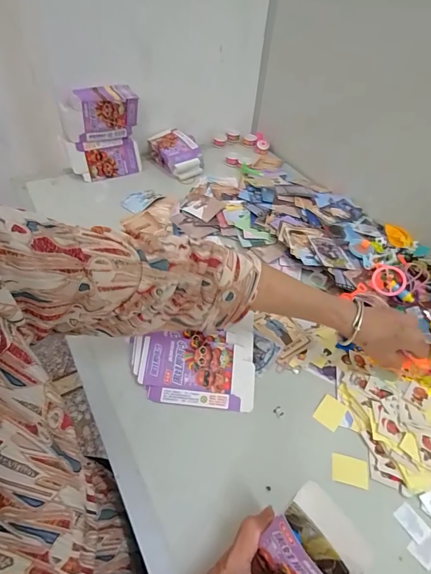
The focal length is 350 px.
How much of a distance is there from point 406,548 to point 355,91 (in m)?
0.727

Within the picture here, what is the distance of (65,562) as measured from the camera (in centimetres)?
28.0

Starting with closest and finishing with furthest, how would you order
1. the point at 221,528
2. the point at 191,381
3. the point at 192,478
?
the point at 221,528 < the point at 192,478 < the point at 191,381

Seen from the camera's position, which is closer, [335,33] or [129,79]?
[335,33]

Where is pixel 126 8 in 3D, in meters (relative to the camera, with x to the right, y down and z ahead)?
(-0.163, -0.509, 0.642)

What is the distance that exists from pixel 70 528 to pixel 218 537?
0.504 feet

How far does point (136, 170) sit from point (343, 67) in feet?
1.544

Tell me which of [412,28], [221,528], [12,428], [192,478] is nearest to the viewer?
[12,428]

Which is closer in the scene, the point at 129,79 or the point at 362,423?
the point at 362,423

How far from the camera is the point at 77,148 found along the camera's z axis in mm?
727

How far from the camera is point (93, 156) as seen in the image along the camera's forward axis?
0.749 metres

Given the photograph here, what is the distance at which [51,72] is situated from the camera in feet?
2.618

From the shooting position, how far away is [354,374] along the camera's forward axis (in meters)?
0.478

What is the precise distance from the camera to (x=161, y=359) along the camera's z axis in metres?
0.458

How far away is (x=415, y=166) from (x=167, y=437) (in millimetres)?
761

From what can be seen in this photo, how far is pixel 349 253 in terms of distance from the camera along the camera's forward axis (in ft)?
2.074

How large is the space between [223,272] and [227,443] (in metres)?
0.215

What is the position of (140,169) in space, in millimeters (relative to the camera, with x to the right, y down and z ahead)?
(-175, -275, 825)

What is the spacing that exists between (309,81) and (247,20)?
0.580ft

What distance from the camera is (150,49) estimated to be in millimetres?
717

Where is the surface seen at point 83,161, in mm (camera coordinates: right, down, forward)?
(-279, -265, 743)

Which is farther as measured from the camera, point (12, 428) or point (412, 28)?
point (412, 28)

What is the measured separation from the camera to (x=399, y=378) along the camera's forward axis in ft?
1.553
